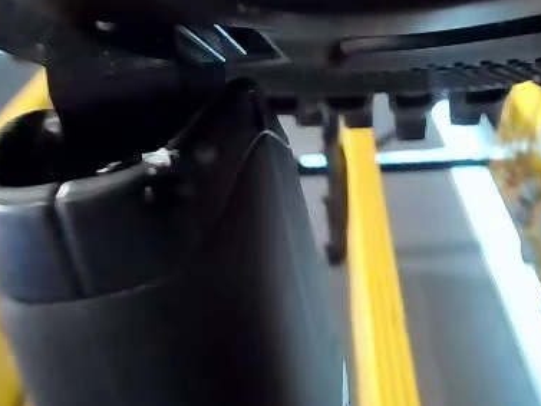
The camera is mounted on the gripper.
Along the camera's viewing axis, the point at 177,155 is 2.1 in out.
Along the camera's viewing axis, the point at 336,400 is 3.8 in out.
Along the camera's viewing axis, the point at 221,317 is 2.4 in out.
Along the camera's viewing axis, the point at 69,48 is 2.7 in out.
Along the camera's viewing axis, the point at 280,79 is 3.2 in out.
Along the camera's viewing axis, the point at 309,273 is 3.2 in out.
The distance from the point at 69,48 to the point at 200,56 is 0.8 in.
